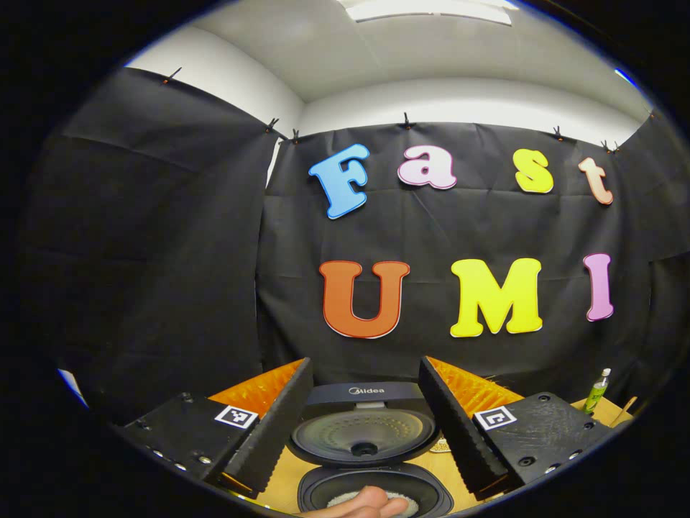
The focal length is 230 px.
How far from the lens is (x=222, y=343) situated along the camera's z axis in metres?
0.703

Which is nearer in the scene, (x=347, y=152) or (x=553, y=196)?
(x=553, y=196)

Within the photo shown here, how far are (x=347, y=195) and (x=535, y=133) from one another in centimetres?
92.8

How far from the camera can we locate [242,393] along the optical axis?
93 millimetres

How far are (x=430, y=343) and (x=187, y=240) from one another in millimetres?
901

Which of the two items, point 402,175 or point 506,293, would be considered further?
point 402,175

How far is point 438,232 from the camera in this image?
0.717 m

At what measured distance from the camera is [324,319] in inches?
30.62

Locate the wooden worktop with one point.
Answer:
(444, 478)

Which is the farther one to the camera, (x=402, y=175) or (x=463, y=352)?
(x=402, y=175)

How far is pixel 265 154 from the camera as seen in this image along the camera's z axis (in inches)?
36.04

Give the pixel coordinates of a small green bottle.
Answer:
(597, 391)

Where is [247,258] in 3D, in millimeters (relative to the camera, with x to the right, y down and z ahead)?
(-381, -2, 838)

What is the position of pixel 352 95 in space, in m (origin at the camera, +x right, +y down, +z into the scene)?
(-0.001, -1.503, 1.414)

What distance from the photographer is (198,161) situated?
659 millimetres

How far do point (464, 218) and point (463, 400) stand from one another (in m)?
0.743

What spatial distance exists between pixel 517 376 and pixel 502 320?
9.86 inches

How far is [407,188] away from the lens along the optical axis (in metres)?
0.782

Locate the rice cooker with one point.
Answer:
(366, 461)

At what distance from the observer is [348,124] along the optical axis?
4.325 ft
